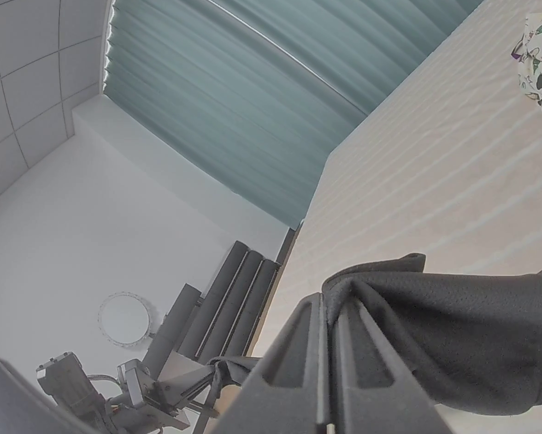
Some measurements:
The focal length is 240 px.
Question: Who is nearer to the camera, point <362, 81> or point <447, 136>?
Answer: point <447, 136>

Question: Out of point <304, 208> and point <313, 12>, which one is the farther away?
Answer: point <304, 208>

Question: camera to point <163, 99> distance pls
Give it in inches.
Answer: 84.9

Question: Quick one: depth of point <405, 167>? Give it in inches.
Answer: 23.7

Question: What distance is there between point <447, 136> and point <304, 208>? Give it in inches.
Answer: 83.4

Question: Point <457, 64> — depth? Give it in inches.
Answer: 21.8

